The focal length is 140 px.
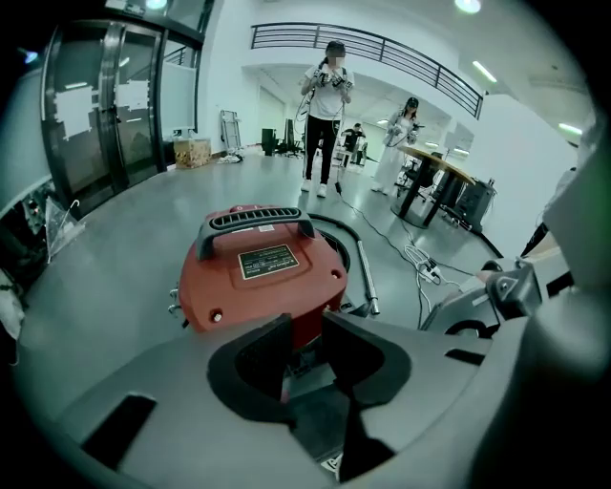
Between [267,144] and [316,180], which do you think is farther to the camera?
[267,144]

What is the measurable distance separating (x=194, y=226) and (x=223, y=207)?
310 mm

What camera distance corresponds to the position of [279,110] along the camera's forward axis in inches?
191.62

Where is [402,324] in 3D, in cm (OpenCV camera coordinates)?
(46.6, 38.9, 56.6)

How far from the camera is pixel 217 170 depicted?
1902 mm

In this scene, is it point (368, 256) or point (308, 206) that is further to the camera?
point (308, 206)

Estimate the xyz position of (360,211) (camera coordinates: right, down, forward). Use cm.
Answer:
(58.3, -34.2, 146.4)

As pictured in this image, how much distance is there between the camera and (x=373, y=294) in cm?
66.4

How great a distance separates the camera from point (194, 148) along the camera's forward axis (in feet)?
5.898

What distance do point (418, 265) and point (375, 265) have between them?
0.386 meters

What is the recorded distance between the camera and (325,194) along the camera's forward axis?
1.605 meters

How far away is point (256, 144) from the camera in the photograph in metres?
4.029

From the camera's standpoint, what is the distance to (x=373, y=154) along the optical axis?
22.633ft

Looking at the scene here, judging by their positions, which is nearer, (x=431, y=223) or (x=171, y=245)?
(x=171, y=245)

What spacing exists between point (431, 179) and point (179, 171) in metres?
4.946

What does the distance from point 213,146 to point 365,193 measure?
3.166 meters

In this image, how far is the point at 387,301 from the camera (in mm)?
660

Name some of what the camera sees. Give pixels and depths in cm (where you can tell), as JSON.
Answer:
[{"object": "black hose", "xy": [336, 225], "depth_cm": 112.0}, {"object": "metal tube", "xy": [367, 277], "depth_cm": 73.8}, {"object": "white cable", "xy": [413, 256]}, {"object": "glass wall", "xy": [78, 65]}, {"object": "red vacuum cleaner", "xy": [263, 277]}, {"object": "table", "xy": [430, 158], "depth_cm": 97.2}]
